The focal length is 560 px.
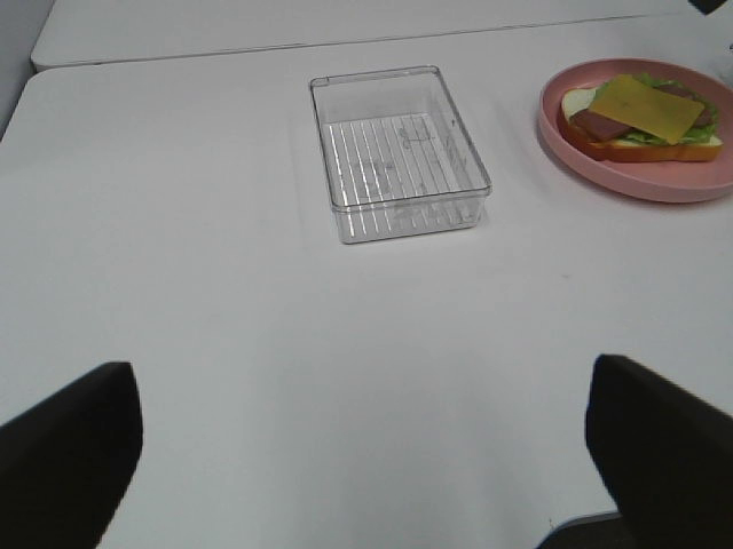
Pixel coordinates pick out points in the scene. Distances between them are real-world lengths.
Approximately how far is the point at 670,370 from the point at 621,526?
120 mm

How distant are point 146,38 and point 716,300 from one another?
68.2cm

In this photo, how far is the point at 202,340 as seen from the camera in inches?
16.70

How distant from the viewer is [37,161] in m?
0.560

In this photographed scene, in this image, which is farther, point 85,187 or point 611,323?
point 85,187

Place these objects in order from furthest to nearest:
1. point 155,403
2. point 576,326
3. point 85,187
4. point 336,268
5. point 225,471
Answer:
point 85,187 > point 336,268 > point 576,326 > point 155,403 > point 225,471

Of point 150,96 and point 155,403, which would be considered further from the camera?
point 150,96

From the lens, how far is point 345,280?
0.460 m

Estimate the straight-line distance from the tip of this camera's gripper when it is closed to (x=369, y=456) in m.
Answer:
0.264

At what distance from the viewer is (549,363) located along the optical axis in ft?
1.339

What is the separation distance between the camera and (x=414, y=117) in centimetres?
60.4

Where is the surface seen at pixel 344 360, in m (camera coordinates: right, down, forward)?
(-0.014, 0.081, 0.411)

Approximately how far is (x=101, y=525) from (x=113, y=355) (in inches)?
13.44

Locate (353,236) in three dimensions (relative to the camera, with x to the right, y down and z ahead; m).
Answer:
(-0.009, -0.011, 0.485)

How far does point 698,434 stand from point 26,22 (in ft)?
2.655

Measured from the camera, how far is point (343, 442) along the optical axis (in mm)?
371

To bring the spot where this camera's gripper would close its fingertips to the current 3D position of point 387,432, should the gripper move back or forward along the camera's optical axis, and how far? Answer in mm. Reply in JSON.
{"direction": "forward", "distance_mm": 254}

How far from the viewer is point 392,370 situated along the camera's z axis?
0.406m

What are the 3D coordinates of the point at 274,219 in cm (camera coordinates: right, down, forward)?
(-8.1, -2.7, 50.7)

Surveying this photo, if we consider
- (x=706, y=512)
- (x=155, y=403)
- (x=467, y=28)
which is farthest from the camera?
(x=467, y=28)

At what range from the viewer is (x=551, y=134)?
0.546 metres

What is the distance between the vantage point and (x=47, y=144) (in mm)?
577

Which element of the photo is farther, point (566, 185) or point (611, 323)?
point (566, 185)

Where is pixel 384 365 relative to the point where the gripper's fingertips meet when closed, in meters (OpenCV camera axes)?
(0.015, 0.052, 0.287)

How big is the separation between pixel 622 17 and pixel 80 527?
0.822 meters

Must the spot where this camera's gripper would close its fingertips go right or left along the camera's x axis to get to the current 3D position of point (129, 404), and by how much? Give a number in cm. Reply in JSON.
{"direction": "left", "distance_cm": 4.7}

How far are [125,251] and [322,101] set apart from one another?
0.797 feet
